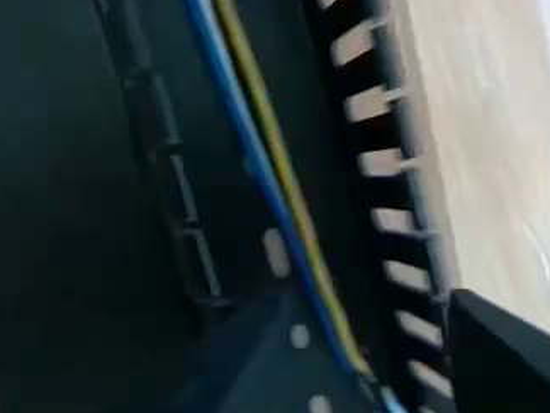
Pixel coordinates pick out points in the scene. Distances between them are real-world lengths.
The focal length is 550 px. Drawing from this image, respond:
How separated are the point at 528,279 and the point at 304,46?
0.326 ft

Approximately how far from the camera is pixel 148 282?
0.468 feet

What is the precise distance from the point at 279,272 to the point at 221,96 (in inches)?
1.92

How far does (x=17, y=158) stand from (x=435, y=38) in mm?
115

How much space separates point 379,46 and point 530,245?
80mm

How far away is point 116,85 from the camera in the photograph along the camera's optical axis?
139 mm

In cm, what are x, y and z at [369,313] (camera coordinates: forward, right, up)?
(15.4, 2.7, -3.0)

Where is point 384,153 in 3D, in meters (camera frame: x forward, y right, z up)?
(0.146, 0.029, 0.014)

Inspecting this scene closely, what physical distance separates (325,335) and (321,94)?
66 millimetres

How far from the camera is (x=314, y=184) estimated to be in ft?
0.491

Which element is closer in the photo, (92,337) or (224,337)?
(224,337)

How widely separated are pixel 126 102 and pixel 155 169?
0.017 metres

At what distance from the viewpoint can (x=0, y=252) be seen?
0.135m

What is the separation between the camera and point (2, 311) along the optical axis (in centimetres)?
13.6

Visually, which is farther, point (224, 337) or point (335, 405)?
point (335, 405)

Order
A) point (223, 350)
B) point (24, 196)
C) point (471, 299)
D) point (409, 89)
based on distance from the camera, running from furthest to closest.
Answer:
point (409, 89), point (24, 196), point (471, 299), point (223, 350)

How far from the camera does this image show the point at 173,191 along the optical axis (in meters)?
0.143

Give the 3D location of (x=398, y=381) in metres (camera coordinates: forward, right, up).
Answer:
(0.157, 0.036, -0.051)

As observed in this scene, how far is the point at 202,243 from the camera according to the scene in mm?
145

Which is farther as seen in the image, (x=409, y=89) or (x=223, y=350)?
(x=409, y=89)

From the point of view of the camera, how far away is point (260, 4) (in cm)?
14.4

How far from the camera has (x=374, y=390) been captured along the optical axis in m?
0.154

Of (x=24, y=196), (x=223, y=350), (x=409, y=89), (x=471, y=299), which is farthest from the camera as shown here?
(x=409, y=89)
